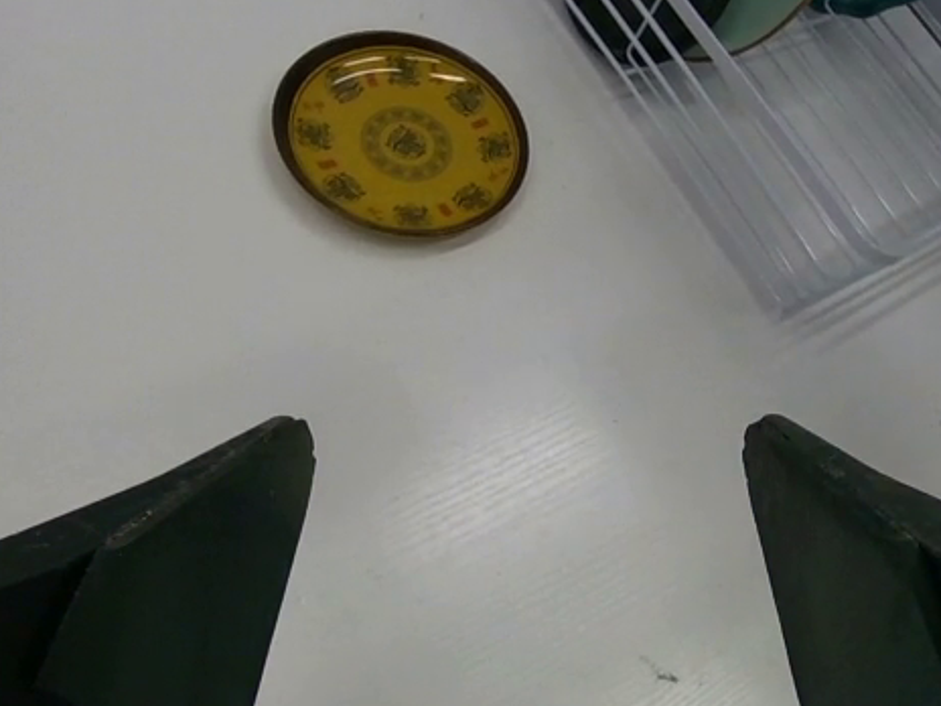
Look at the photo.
Suppose the rack near x=830, y=149 moved straight down the image without any sideways drift. Would it end up in the right half of the frame?
A) no
B) yes
B) yes
Between the rack near x=830, y=149 and the image centre, which has the larger pixel x-coordinate, the object or the centre?
A) the centre
B) the object
B) the object
